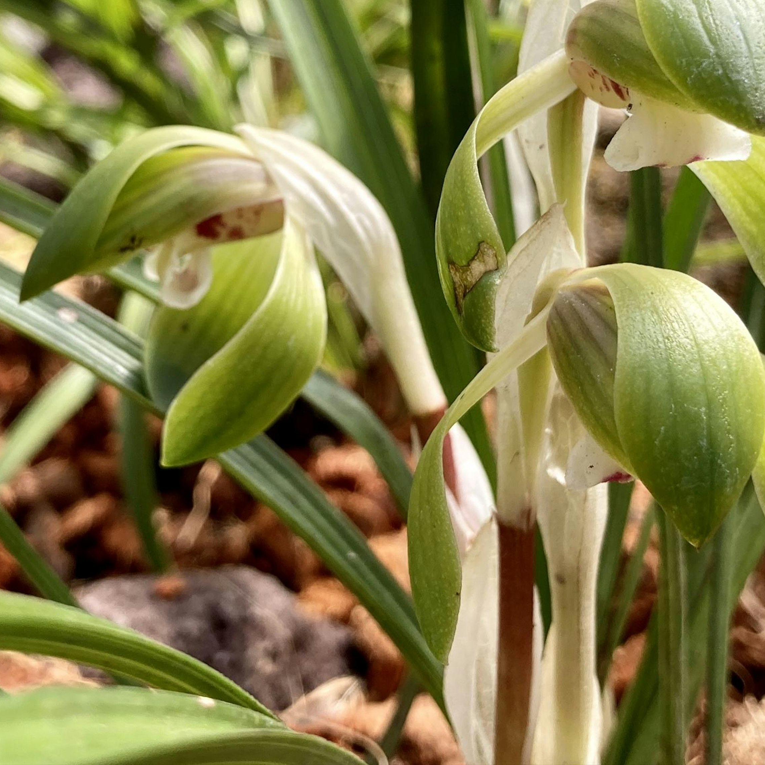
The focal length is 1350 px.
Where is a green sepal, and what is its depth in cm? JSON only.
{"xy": [470, 207], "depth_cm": 13.5}
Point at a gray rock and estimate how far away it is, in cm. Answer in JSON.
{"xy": [229, 627], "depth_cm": 25.2}
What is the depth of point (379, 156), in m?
0.221
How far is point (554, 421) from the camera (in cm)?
15.6
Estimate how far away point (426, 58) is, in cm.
21.6
